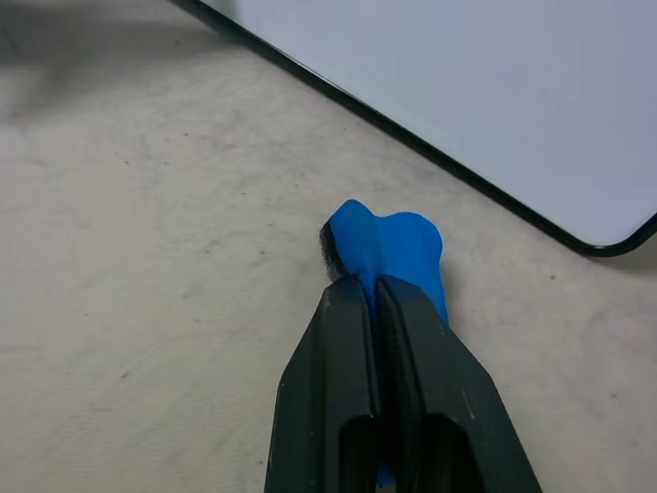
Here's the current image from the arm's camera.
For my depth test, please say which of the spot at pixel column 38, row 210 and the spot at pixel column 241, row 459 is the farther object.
The spot at pixel column 38, row 210
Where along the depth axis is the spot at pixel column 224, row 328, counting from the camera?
Roughly 10.7 centimeters
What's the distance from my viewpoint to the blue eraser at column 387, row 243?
Roughly 11.2 centimeters
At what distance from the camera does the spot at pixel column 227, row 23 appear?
Roughly 19.8 centimeters
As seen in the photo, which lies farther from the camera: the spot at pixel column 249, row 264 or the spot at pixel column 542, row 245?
The spot at pixel column 542, row 245
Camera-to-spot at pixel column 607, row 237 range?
Roughly 13.7 centimeters
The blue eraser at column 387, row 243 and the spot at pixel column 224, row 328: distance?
Roughly 4.9 centimeters
